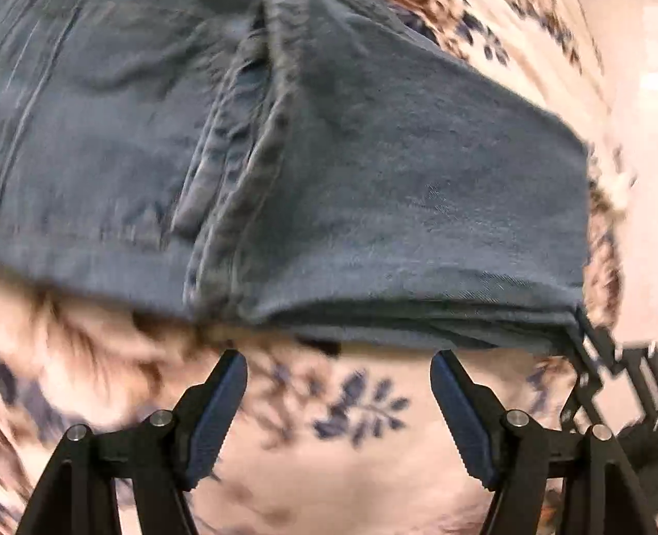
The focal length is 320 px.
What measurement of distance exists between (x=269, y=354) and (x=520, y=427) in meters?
0.138

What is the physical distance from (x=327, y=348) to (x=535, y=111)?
239 millimetres

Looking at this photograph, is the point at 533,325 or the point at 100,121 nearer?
the point at 100,121

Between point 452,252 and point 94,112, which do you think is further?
point 452,252

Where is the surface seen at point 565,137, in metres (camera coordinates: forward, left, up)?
(0.201, -0.205, 0.114)

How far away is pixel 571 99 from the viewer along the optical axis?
0.974 feet

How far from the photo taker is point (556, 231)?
0.201m

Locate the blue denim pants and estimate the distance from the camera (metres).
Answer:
(386, 187), 0.168 metres

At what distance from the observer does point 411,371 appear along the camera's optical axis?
0.207 m

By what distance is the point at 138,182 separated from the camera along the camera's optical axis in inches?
4.84

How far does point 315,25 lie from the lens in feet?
0.426

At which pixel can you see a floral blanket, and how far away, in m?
[334,460], 0.195 m

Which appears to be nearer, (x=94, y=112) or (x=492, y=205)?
(x=94, y=112)

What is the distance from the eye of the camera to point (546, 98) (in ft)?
0.866

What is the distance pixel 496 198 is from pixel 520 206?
0.079 feet

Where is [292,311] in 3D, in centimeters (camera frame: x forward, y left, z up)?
(15.9, 1.8, -2.2)

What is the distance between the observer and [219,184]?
5.40 inches

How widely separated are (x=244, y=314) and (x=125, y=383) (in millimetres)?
79

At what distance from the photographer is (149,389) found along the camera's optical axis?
14.1 cm
